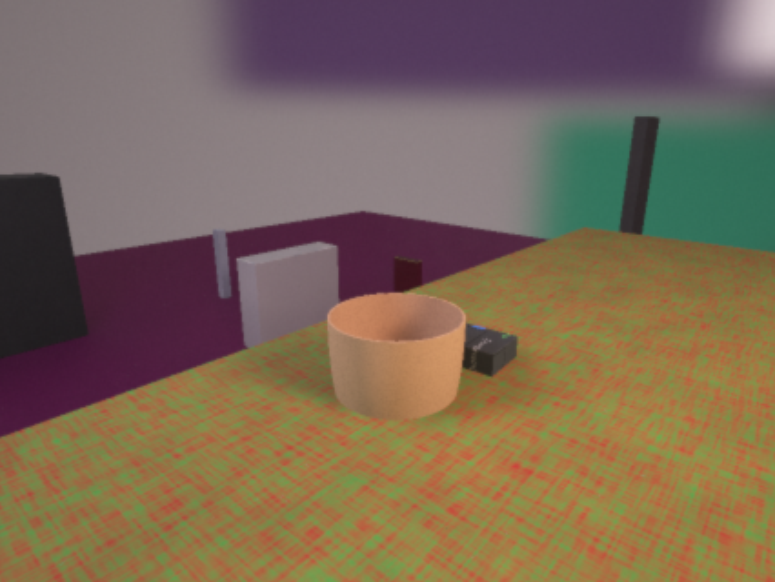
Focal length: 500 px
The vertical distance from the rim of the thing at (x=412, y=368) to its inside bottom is 0.06 m.
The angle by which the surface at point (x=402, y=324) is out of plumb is 3 degrees.
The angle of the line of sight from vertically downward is 72 degrees.
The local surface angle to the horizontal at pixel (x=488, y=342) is 1 degree.
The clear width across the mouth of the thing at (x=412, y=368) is 0.12 m.
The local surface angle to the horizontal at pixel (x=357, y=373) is 87 degrees.
